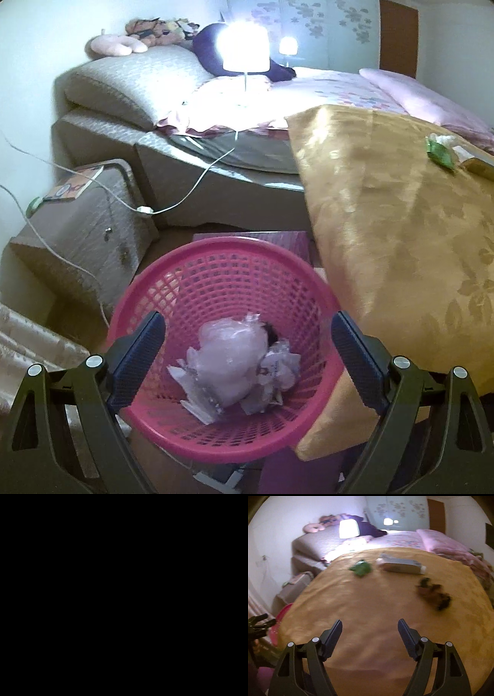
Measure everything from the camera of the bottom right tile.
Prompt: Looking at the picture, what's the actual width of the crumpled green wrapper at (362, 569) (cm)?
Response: about 5 cm

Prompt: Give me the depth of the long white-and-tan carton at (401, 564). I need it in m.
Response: about 0.21 m

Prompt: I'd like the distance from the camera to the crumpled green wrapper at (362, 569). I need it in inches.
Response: about 9 in

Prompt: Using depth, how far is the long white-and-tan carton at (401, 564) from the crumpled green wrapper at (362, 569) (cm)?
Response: about 10 cm

